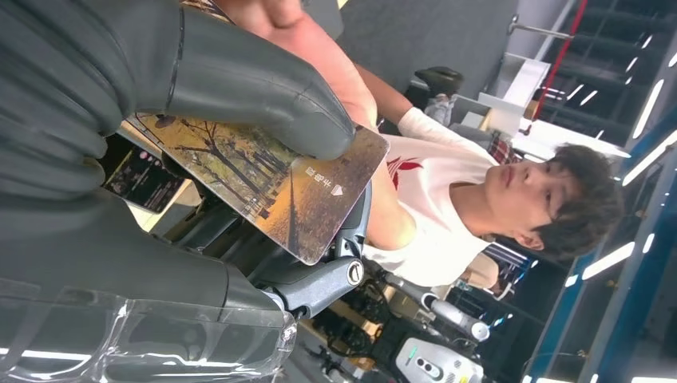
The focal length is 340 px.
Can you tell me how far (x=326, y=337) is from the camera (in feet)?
6.329

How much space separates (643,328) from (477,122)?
2.384 m

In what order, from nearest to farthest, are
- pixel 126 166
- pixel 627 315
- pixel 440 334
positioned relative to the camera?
1. pixel 126 166
2. pixel 440 334
3. pixel 627 315

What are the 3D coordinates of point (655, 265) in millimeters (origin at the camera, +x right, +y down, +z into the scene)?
(2901, 634, 3110)

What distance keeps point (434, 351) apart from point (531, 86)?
421.3 centimetres

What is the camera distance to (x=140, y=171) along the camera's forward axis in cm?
46.4

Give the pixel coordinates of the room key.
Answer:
(275, 187)

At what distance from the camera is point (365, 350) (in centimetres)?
180.9

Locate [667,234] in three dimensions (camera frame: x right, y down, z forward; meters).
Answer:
(3.051, 0.361, 3.154)

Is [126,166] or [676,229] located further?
[676,229]

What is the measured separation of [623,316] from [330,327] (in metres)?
2.805

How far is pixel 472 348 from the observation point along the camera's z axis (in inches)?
66.79

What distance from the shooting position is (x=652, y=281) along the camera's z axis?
308.1 centimetres

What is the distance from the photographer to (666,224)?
316.7cm

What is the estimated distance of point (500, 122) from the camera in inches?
108.10

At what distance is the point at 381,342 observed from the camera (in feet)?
5.915

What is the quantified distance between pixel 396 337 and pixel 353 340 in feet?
0.771
